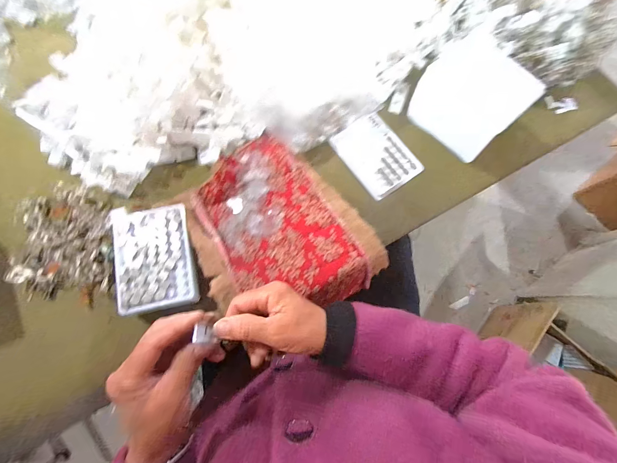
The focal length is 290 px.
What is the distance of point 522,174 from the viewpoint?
124.1 centimetres

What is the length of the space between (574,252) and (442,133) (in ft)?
3.828

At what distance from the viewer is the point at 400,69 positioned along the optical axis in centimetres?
49.4

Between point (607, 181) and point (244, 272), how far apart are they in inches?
59.61

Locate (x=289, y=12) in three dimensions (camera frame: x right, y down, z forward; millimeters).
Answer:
(-31, -361, 472)

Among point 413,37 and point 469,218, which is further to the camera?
point 469,218

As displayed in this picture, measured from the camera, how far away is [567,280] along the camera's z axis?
1106 mm

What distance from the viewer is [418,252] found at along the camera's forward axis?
1.185m

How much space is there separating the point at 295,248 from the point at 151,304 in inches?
7.92

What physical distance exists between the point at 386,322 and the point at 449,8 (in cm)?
58.7

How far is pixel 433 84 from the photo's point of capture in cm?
44.1

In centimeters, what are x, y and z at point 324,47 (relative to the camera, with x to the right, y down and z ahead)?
(2.8, -31.3, 48.7)

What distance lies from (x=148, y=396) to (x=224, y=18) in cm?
49.1

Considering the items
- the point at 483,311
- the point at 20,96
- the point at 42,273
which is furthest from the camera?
the point at 483,311

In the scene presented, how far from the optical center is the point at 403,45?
1.671 ft

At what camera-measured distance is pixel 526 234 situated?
4.047 feet

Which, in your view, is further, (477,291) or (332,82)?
(477,291)

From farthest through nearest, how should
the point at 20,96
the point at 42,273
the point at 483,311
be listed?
the point at 483,311
the point at 20,96
the point at 42,273

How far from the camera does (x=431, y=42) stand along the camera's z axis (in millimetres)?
508

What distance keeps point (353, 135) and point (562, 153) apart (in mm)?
1315

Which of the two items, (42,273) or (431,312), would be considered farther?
(431,312)

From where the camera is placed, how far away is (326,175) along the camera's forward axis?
44.4 cm

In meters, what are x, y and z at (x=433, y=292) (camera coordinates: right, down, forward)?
(0.503, 0.245, 1.153)
